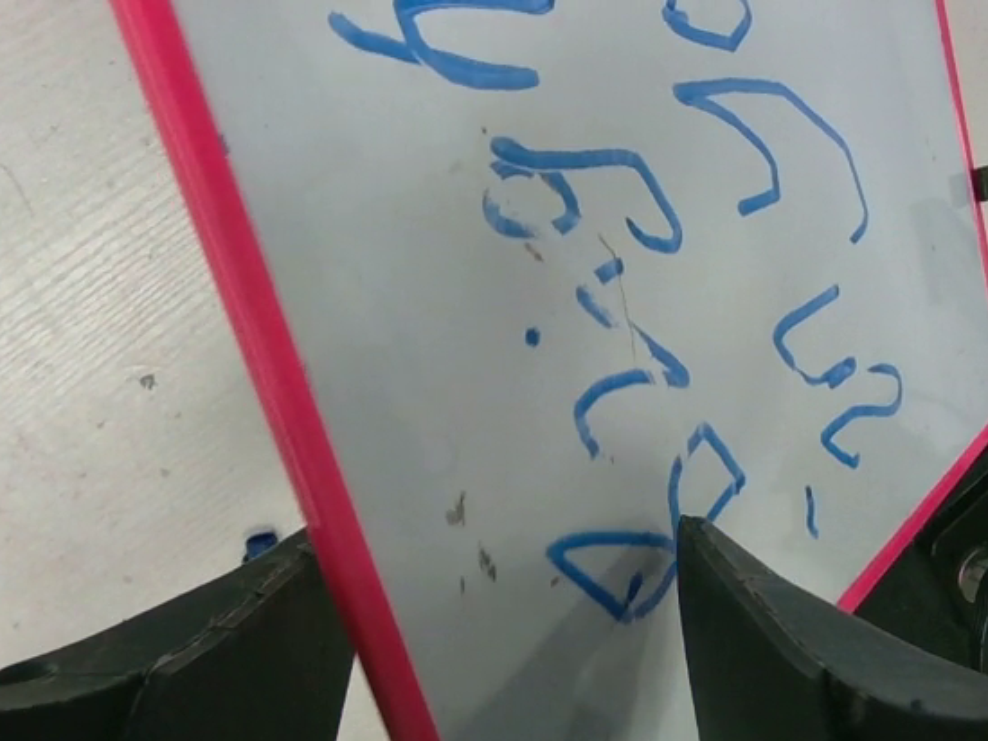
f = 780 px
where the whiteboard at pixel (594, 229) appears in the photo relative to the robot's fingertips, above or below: above
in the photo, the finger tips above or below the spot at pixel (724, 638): above
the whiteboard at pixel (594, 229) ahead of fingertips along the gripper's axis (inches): 1.6
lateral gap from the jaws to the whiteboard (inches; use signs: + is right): 0.5
